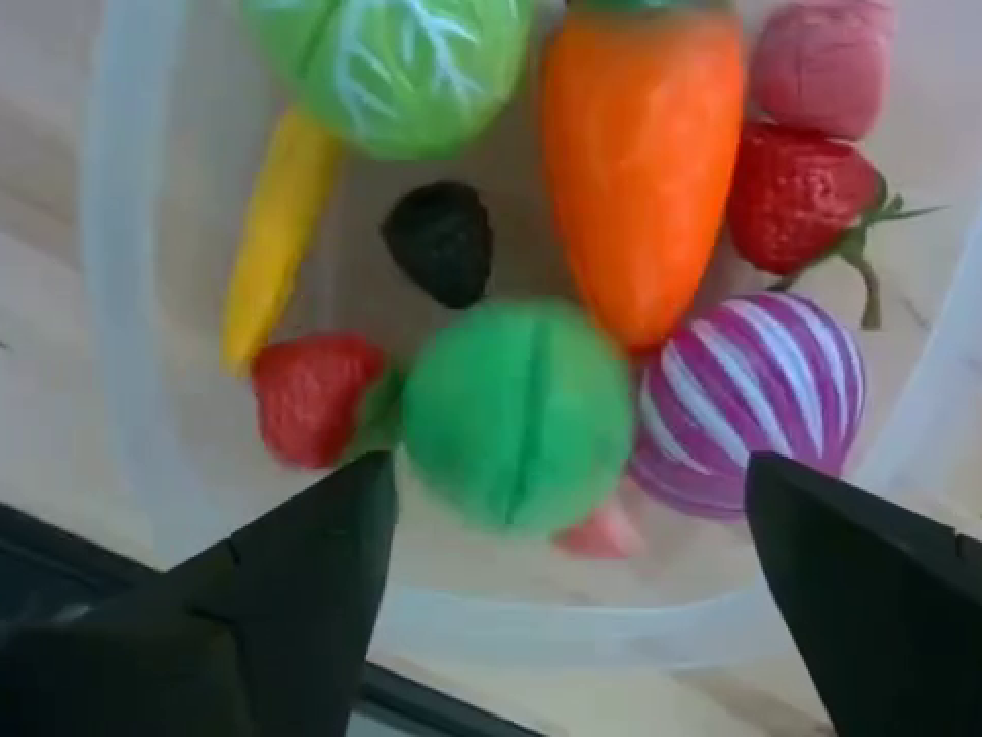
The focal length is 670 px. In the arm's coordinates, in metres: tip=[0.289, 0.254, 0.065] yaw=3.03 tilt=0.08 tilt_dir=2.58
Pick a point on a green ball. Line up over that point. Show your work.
Green ball: at (516, 416)
Spot straight below the gripper: (576, 426)
Offset right in the picture ≈ -0.011 m
Offset up in the picture ≈ 0.002 m
Picture right, in the arm's axes = (cos(yaw), sin(yaw)) = (cos(3.03), sin(3.03)) = (-0.994, 0.111)
Picture up, in the arm's axes = (-sin(yaw), cos(yaw)) = (-0.111, -0.994)
Move = offset right × picture right + offset up × picture up = -0.011 × (-0.994, 0.111) + 0.002 × (-0.111, -0.994) = (0.011, -0.003) m
Goal = tip + move = (0.289, 0.254) + (0.011, -0.003) = (0.300, 0.251) m
Distance to move = √(0.011² + (-0.003)²) = 0.011 m
Lined up before the move (within 0.02 m)? 0.011 < 0.02, so yes
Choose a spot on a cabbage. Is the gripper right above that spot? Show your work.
Cabbage: at (397, 60)
Spot straight below the gripper: (576, 426)
Offset right in the picture ≈ -0.031 m
Offset up in the picture ≈ 0.065 m
Picture right, in the arm's axes = (cos(yaw), sin(yaw)) = (cos(3.03), sin(3.03)) = (-0.994, 0.111)
Picture up, in the arm's axes = (-sin(yaw), cos(yaw)) = (-0.111, -0.994)
Move = offset right × picture right + offset up × picture up = -0.031 × (-0.994, 0.111) + 0.065 × (-0.111, -0.994) = (0.024, -0.068) m
Goal = tip + move = (0.289, 0.254) + (0.024, -0.068) = (0.313, 0.186) m
Distance to move = √(0.024² + (-0.068)²) = 0.072 m
Lined up (within 0.02 m)? 0.072 ≥ 0.02, so no
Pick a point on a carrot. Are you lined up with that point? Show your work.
Carrot: at (637, 154)
Spot straight below the gripper: (576, 426)
Offset right in the picture ≈ 0.013 m
Offset up in the picture ≈ 0.049 m
Picture right, in the arm's axes = (cos(yaw), sin(yaw)) = (cos(3.03), sin(3.03)) = (-0.994, 0.111)
Picture up, in the arm's axes = (-sin(yaw), cos(yaw)) = (-0.111, -0.994)
Move = offset right × picture right + offset up × picture up = 0.013 × (-0.994, 0.111) + 0.049 × (-0.111, -0.994) = (-0.018, -0.047) m
Goal = tip + move = (0.289, 0.254) + (-0.018, -0.047) = (0.271, 0.207) m
Distance to move = √((-0.018)² + (-0.047)²) = 0.050 m
Lined up (within 0.02 m)? 0.050 ≥ 0.02, so no
